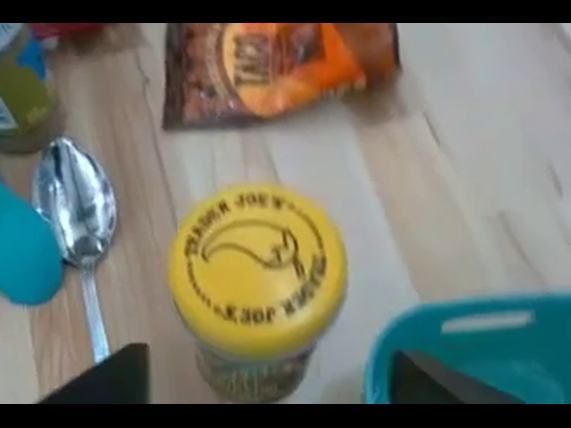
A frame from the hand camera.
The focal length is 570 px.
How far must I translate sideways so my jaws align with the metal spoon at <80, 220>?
Left: 7.5 centimeters
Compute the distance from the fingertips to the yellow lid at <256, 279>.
4.4 centimeters
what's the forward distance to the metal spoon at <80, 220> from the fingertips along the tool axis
15.9 centimeters
